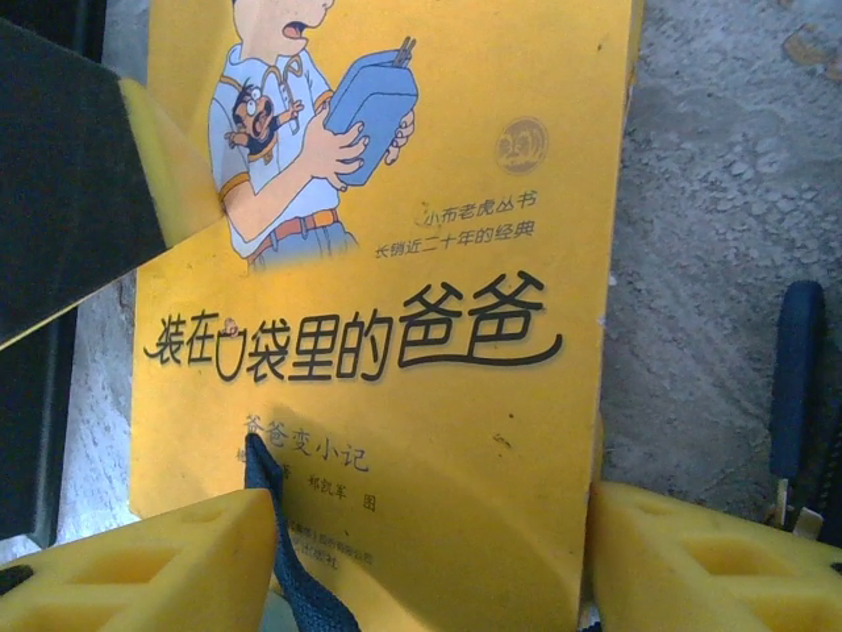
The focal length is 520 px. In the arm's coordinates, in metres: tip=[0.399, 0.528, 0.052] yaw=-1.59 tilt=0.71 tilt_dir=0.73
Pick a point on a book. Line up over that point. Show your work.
Book: at (396, 263)
Spot straight below the gripper: (433, 508)
Offset right in the picture: about -0.009 m
Offset up in the picture: about 0.046 m
Picture right, in the arm's axes = (cos(yaw), sin(yaw)) = (cos(-1.59), sin(-1.59)) = (-0.019, -1.000)
Picture up, in the arm's axes = (-sin(yaw), cos(yaw)) = (1.000, -0.019)
Move = offset right * picture right + offset up * picture up = -0.009 * (-0.019, -1.000) + 0.046 * (1.000, -0.019) = (0.046, 0.008) m
Target = tip + move = (0.399, 0.528) + (0.046, 0.008) = (0.445, 0.536) m
Distance to move = sqrt(0.046^2 + 0.008^2) = 0.047 m
Lined up already (within 0.02 m)? 0.047 >= 0.02, so no
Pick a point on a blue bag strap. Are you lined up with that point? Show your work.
Blue bag strap: at (296, 579)
Spot straight below the gripper: (433, 508)
Offset right in the picture: about -0.025 m
Offset up in the picture: about -0.014 m
Picture right, in the arm's axes = (cos(yaw), sin(yaw)) = (cos(-1.59), sin(-1.59)) = (-0.019, -1.000)
Picture up, in the arm's axes = (-sin(yaw), cos(yaw)) = (1.000, -0.019)
Move = offset right * picture right + offset up * picture up = -0.025 * (-0.019, -1.000) + (-0.014) * (1.000, -0.019) = (-0.014, 0.025) m
Target = tip + move = (0.399, 0.528) + (-0.014, 0.025) = (0.385, 0.553) m
Distance to move = sqrt((-0.014)^2 + 0.025^2) = 0.029 m
Lined up (within 0.02 m)? 0.029 >= 0.02, so no
